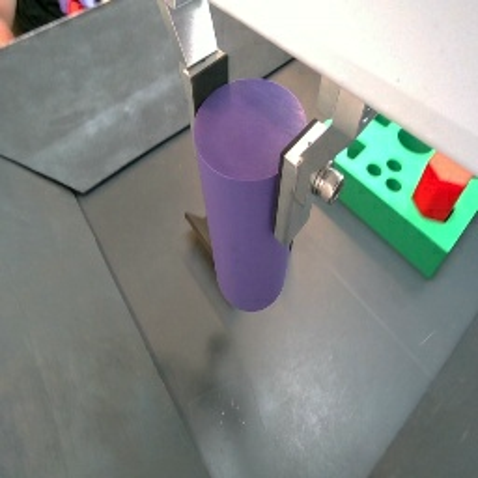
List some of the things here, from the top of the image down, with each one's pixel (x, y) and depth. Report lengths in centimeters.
green block with holes: [383, 167], 42.7 cm
red hexagonal block: [443, 180], 34.4 cm

